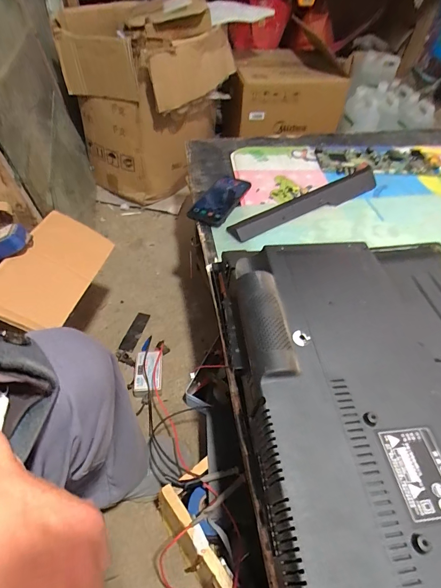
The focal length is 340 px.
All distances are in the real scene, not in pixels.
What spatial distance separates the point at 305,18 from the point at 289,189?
1259mm

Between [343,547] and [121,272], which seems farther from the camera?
[121,272]

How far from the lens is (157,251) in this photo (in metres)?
1.019

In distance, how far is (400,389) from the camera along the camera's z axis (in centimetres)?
35.6

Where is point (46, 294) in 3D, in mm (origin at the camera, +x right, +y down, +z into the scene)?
(-297, 1, 571)

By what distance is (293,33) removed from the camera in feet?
5.025

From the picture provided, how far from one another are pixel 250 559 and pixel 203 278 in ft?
2.091

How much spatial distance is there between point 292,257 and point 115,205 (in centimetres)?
85.1

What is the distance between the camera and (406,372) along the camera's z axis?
14.50 inches

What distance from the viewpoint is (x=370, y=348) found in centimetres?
38.9

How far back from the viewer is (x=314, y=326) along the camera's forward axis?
41.0 centimetres

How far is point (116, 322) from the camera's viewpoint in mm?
843

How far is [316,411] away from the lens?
0.338 m

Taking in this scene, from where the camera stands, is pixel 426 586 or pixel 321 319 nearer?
pixel 426 586

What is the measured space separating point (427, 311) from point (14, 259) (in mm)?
635

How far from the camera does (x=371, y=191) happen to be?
0.749 meters

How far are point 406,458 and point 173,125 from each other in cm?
96.4

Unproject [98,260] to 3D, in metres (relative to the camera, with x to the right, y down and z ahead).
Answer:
(-0.225, -0.063, 0.620)

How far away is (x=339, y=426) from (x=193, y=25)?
38.42 inches

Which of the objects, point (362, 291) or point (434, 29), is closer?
point (362, 291)

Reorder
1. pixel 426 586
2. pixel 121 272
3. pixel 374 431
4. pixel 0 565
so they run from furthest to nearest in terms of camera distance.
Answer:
pixel 121 272 → pixel 374 431 → pixel 426 586 → pixel 0 565

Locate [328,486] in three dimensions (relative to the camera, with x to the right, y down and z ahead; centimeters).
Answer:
(9.5, 17.0, 29.5)

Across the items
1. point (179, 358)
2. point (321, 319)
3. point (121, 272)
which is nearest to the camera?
point (321, 319)
